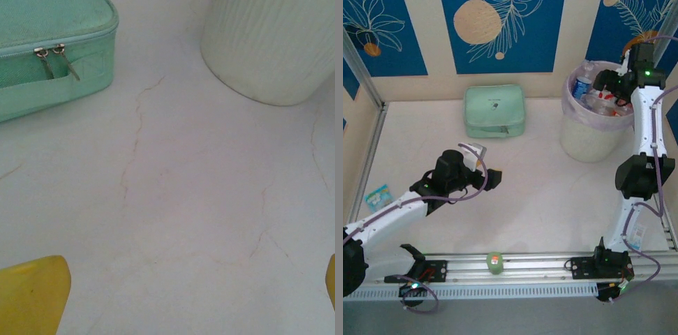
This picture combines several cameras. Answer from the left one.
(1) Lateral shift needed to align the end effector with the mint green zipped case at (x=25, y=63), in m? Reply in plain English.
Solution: The left/right gap between the gripper fingers and the mint green zipped case at (x=25, y=63) measures 0.159 meters to the left.
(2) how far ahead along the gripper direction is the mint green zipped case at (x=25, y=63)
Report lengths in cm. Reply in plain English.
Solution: Counting only the direction the gripper points, the mint green zipped case at (x=25, y=63) is ahead of the jaw tips by 19.9 centimeters.
